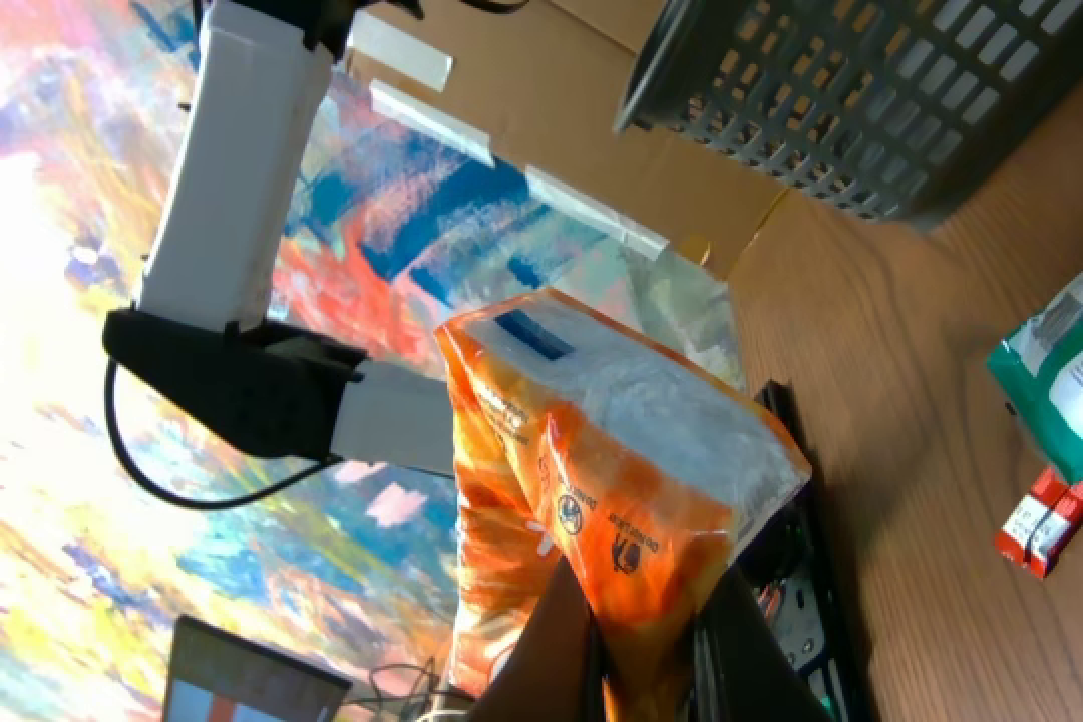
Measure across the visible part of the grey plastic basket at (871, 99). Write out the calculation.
Actual size ~ 31.7 cm
Opposite edges: (622, 110), (1047, 110)
Size in pixels = 1047 - 622 = 425 px
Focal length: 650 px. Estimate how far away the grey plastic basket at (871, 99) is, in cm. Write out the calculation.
Depth = focal length * actual size / size in pixels = 650 * 31.7 / 425 = 48.5 cm
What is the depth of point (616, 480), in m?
0.073
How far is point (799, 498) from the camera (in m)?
0.525
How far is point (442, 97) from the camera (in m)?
0.874
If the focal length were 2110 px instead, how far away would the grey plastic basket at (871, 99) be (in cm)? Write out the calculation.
Depth = focal length * actual size / size in pixels = 2110 * 31.7 / 425 = 157.4 cm
